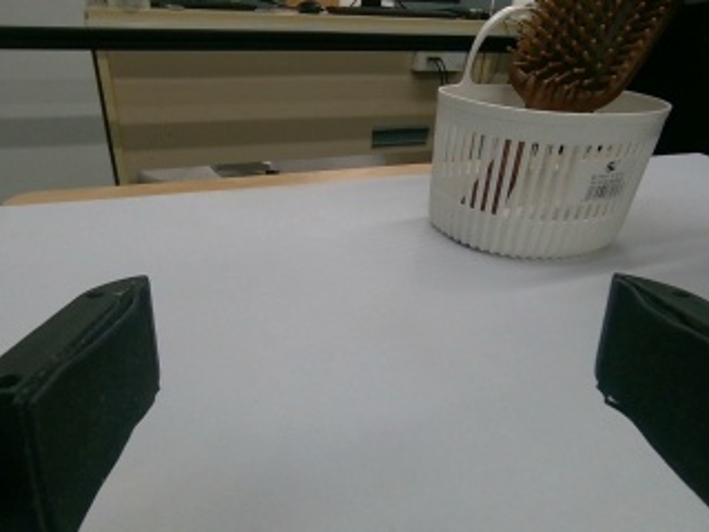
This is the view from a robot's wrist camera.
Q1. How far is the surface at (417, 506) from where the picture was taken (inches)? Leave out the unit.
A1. 6.7

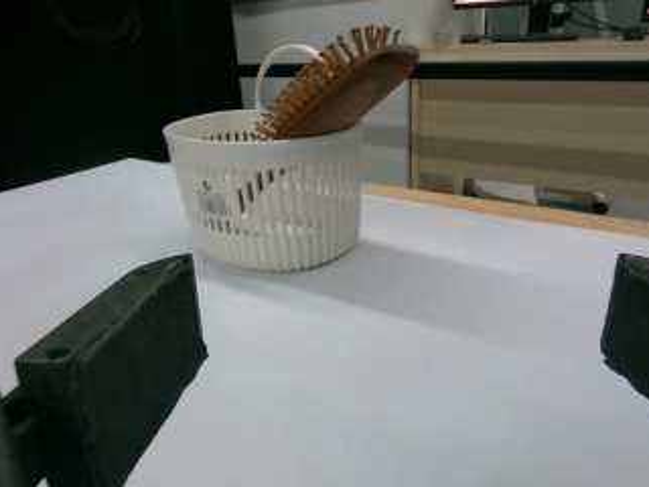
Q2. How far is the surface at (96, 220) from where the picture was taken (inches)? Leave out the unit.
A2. 18.7

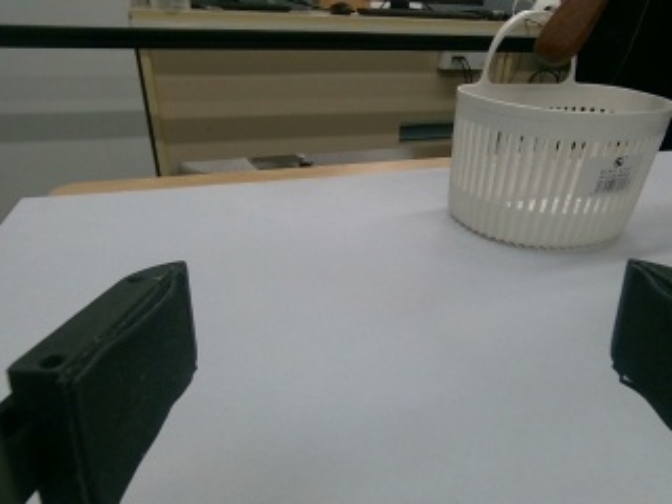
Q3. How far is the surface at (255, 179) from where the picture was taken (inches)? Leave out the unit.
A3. 19.9

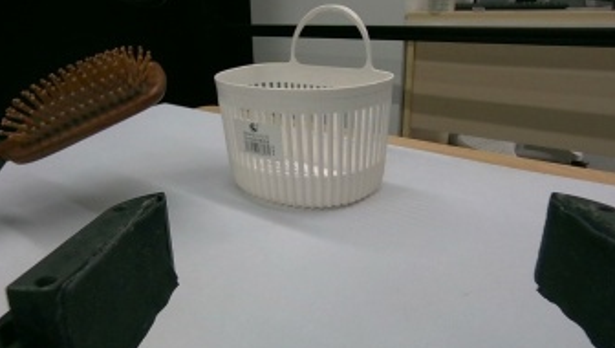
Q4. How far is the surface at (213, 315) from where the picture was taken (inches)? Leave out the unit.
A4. 8.6

